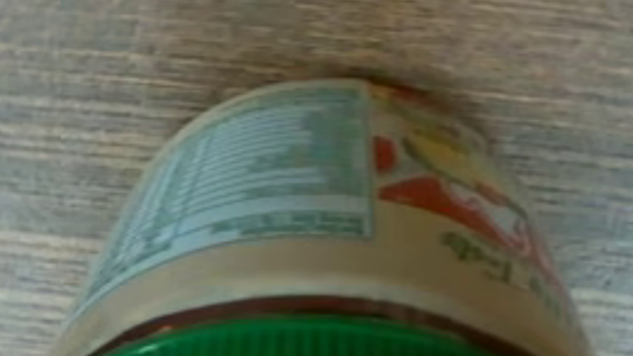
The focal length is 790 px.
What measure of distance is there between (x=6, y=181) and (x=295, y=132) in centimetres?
5.9

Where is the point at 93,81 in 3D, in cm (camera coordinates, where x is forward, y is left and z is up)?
(12.2, 3.5, 1.5)

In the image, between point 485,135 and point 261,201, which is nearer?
point 261,201

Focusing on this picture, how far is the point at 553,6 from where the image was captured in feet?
0.376

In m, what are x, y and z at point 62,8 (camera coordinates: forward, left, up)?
(0.117, 0.038, 0.025)

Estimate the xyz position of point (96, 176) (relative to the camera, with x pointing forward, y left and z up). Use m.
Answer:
(0.130, 0.037, 0.000)

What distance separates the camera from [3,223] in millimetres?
134

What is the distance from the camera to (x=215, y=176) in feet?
0.305

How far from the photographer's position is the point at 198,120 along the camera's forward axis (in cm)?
11.9

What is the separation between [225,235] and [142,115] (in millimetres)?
52

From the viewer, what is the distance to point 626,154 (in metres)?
0.125

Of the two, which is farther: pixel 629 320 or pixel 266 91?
pixel 629 320

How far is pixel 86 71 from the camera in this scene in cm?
12.2

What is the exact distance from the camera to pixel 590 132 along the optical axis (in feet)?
0.404

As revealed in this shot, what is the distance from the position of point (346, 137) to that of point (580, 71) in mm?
43

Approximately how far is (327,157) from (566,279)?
0.063 m

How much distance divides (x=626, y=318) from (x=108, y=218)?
91mm

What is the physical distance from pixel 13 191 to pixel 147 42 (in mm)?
36

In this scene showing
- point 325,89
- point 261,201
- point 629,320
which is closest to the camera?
point 261,201

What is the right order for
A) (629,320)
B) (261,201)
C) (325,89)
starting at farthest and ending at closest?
(629,320), (325,89), (261,201)

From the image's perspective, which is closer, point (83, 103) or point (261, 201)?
point (261, 201)

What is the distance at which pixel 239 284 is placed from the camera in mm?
70

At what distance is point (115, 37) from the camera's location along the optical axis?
0.119 metres
